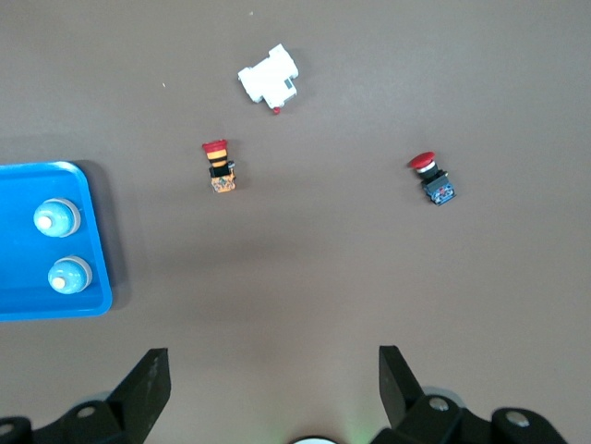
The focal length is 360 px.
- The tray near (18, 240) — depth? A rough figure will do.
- 609 millimeters
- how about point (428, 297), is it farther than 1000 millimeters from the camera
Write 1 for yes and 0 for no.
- 0
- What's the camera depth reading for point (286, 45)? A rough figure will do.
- 521 millimeters
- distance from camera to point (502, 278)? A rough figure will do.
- 600 millimeters
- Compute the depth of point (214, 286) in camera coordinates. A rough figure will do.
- 619 millimeters
